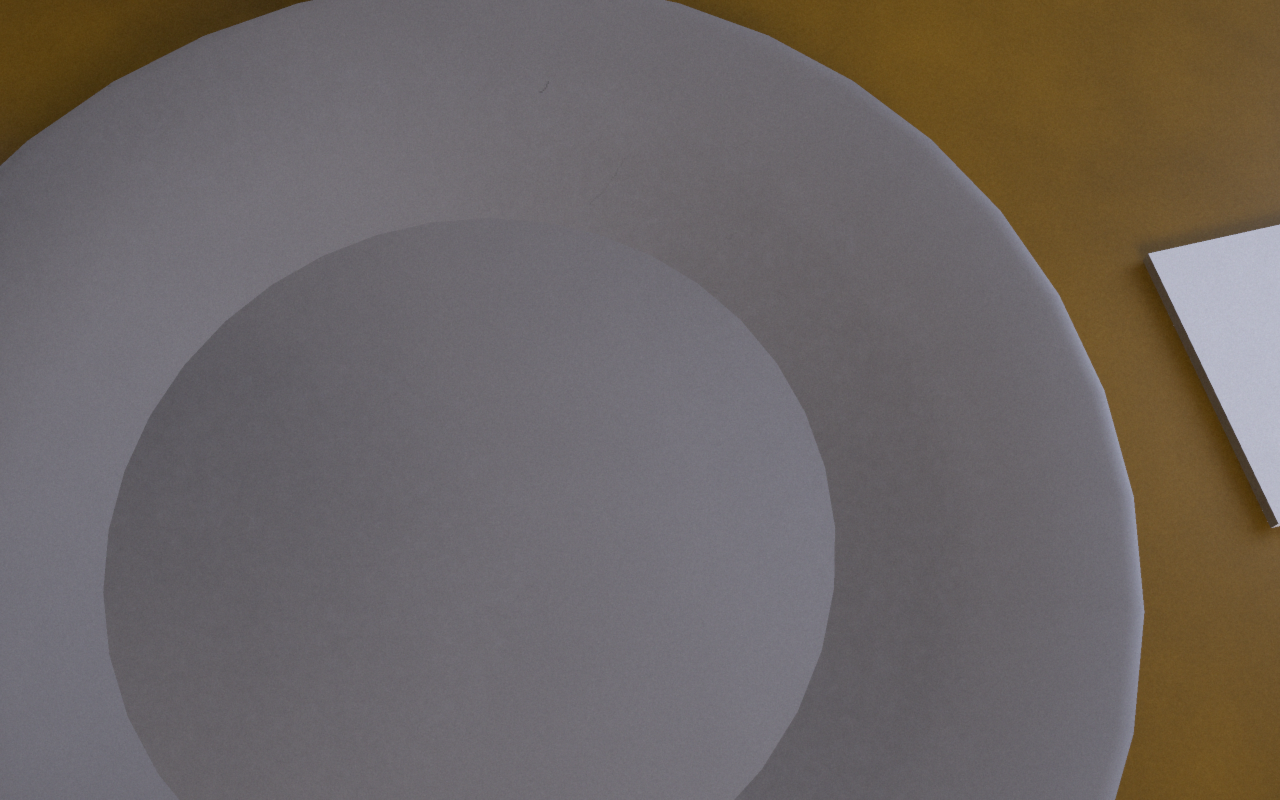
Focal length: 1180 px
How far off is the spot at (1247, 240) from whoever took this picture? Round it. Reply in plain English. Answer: It's about 11 inches away.
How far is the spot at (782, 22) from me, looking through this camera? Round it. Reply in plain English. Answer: Approximately 12 inches.
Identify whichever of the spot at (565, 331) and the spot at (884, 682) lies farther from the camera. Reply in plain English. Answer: The spot at (565, 331) is deeper.
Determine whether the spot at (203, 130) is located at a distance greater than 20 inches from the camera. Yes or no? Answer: No
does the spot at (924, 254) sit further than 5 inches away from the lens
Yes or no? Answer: Yes
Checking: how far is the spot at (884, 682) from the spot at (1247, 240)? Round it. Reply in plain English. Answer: Around 5 inches, point to point.
